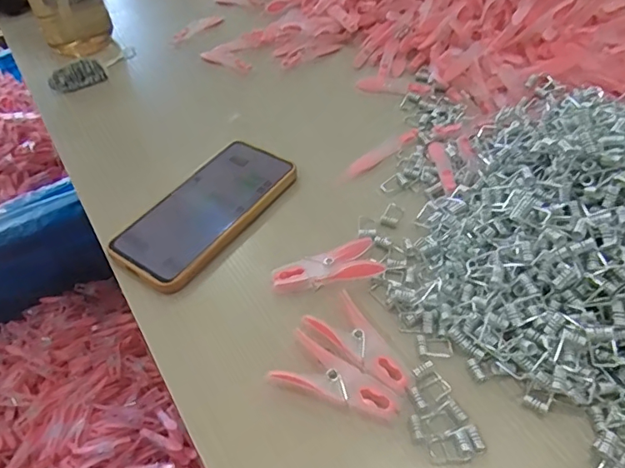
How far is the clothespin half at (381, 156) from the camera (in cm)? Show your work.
Opposite edges: (345, 175), (417, 130)
Real span across the view: about 7.7 cm
Span in pixels = sqrt((417 - 345)^2 + (175 - 130)^2) = 85 px
Focal length: about 510 px
Depth = focal length * real span / span in pixels = 510 * 7.7 / 85 = 46.2 cm
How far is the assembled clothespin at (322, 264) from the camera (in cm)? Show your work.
Opposite edges: (271, 281), (373, 244)
Real span across the view: about 7.8 cm
Span in pixels = sqrt((373 - 271)^2 + (281 - 244)^2) = 109 px
Depth = focal length * real span / span in pixels = 510 * 7.8 / 109 = 36.5 cm
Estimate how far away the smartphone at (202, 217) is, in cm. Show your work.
Opposite edges: (136, 274), (267, 151)
Real span across the view: about 14.6 cm
Span in pixels = sqrt((267 - 136)^2 + (274 - 151)^2) = 180 px
Depth = focal length * real span / span in pixels = 510 * 14.6 / 180 = 41.4 cm
